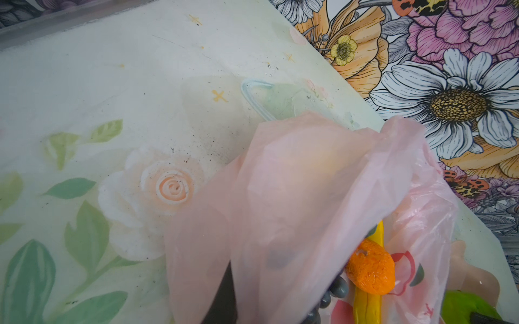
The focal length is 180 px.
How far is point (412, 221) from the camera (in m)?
0.247
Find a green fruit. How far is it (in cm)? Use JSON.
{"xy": [462, 303], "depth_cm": 27.6}
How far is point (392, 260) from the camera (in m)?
0.214
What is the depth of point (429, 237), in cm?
23.6
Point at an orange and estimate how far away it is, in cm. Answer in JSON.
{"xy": [370, 267], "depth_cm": 20.4}
